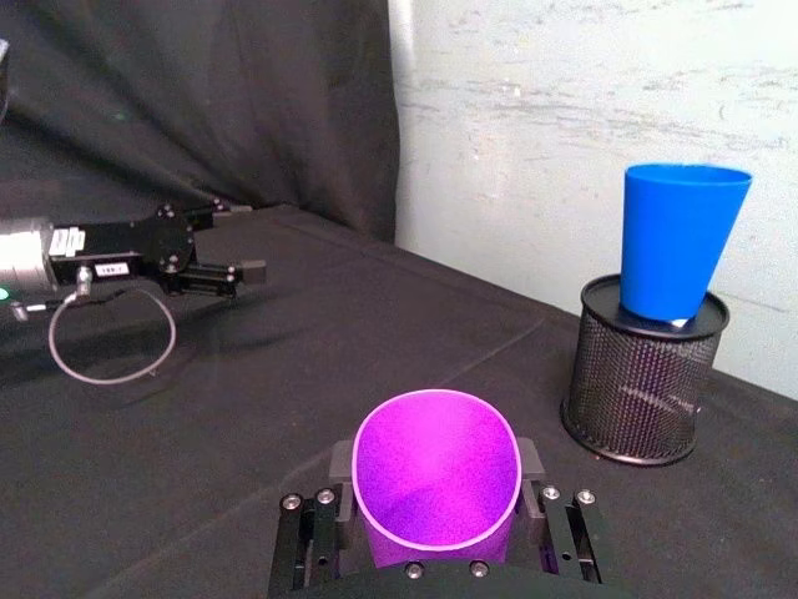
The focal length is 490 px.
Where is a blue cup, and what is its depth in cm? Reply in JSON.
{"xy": [680, 206], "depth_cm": 24.8}
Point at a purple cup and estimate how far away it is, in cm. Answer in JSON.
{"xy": [437, 458], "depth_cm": 17.4}
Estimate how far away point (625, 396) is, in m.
0.29
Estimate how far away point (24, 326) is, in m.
0.51
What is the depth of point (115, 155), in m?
0.71
